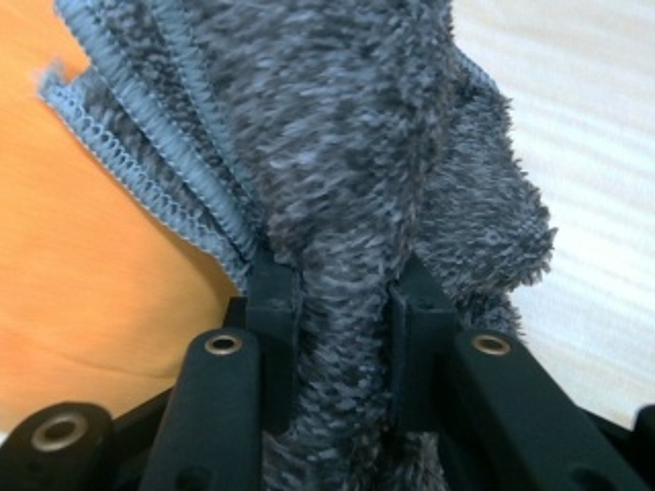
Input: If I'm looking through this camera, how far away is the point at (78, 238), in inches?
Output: 4.2 inches
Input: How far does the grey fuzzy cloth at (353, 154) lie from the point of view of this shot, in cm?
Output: 8.0 centimeters
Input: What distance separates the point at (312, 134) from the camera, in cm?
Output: 7.9 centimeters
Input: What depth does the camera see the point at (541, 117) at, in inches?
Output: 8.2 inches
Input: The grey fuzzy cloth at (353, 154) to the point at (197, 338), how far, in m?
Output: 0.041 meters
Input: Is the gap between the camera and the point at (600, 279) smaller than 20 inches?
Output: yes
